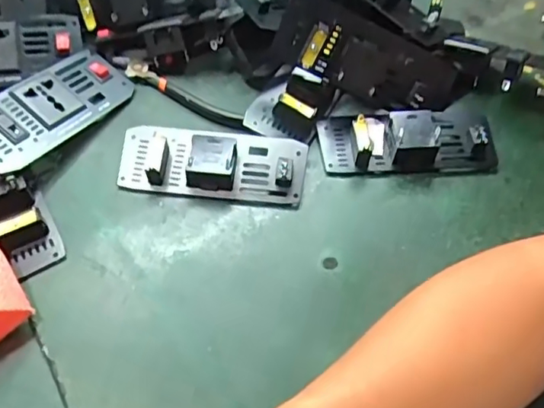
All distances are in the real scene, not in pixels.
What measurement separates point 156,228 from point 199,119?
0.343 ft

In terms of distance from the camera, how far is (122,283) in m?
0.389

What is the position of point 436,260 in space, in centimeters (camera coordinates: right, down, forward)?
(11.9, 4.1, 41.2)

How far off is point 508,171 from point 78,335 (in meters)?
0.347

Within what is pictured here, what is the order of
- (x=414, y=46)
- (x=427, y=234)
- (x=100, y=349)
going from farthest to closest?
(x=414, y=46), (x=427, y=234), (x=100, y=349)

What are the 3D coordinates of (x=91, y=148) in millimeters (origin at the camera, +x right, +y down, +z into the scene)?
(-145, -44, 459)

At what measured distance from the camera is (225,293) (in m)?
0.387

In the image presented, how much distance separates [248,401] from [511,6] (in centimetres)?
46.6

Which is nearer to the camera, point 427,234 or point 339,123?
point 427,234

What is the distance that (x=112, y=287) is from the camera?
388mm

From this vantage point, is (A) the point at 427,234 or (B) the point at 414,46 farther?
(B) the point at 414,46

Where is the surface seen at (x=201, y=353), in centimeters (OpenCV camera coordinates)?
(-4.5, 9.5, 36.3)

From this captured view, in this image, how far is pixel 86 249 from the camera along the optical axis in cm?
40.2

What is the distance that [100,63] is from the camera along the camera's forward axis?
18.74 inches

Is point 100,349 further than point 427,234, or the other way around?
point 427,234

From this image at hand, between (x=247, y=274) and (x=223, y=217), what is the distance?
0.052 m

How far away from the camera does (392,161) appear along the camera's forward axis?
450 millimetres

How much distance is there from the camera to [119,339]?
36.7 cm

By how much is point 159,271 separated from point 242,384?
0.098m

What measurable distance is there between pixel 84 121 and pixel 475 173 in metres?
0.312

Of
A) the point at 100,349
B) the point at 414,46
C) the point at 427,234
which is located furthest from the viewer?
the point at 414,46

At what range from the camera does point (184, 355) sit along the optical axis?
36.2cm

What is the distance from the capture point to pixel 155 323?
14.71 inches
